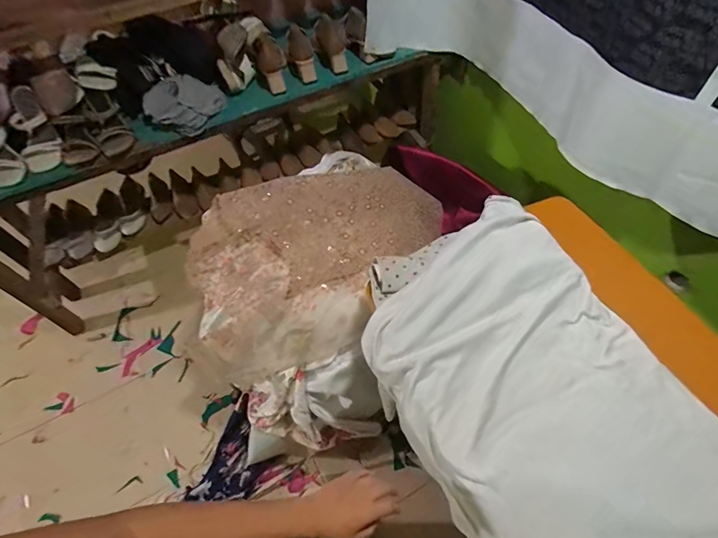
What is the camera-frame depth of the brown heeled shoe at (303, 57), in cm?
116.3
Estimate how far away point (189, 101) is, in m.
1.020
